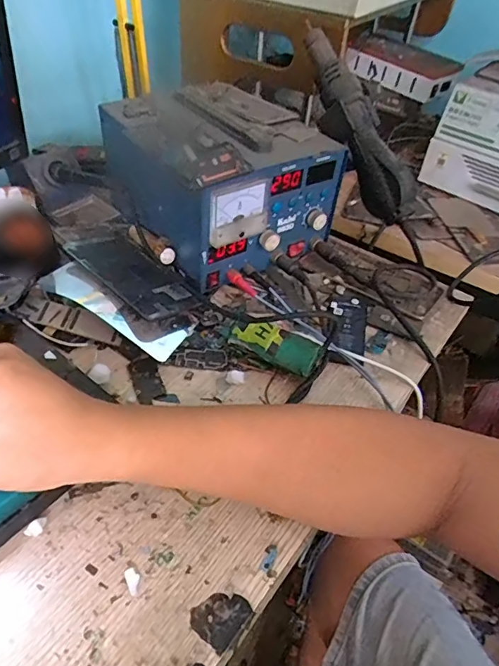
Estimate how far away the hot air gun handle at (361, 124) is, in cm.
53.1
